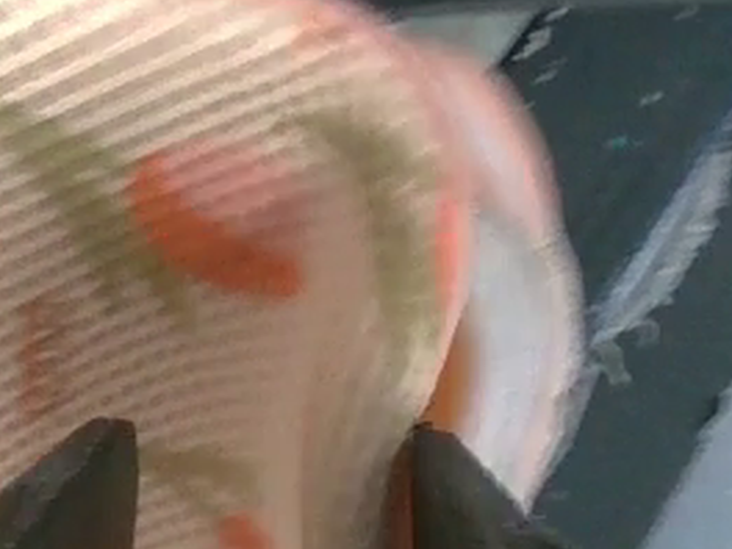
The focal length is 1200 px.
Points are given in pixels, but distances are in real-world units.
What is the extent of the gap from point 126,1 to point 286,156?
25 mm

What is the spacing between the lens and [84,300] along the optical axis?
0.151 meters

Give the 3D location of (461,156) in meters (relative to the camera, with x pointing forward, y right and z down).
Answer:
(0.142, 0.011, -0.014)

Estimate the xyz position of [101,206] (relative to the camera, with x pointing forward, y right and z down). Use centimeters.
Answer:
(14.3, -3.2, -0.8)

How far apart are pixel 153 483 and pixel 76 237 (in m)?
0.038

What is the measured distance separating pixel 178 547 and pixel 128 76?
0.068m

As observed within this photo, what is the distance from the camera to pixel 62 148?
13.8 cm

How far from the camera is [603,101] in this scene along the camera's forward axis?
291 millimetres

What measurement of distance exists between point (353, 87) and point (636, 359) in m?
0.182

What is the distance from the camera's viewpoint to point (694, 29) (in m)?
0.307

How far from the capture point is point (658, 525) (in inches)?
12.23

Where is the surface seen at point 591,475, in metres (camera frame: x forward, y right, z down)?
(0.294, 0.055, 0.049)

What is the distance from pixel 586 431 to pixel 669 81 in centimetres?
8.9

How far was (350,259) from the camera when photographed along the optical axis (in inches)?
5.55

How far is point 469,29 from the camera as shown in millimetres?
268

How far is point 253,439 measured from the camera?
0.157 metres

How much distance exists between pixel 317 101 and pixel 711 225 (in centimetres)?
19.7

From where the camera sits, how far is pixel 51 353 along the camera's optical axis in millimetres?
155
